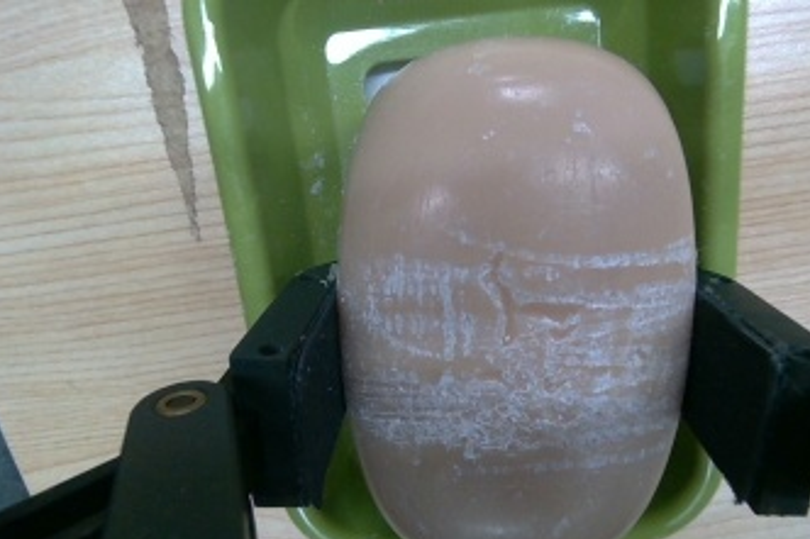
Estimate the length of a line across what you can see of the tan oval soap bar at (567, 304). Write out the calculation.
Actual size ≈ 4.9 cm
Edge pixels: (340, 304), (691, 304)
Apparent size = 691 - 340 = 351 px
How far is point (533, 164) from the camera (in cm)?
6.4
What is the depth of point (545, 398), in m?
0.068
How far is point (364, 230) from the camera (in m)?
0.069
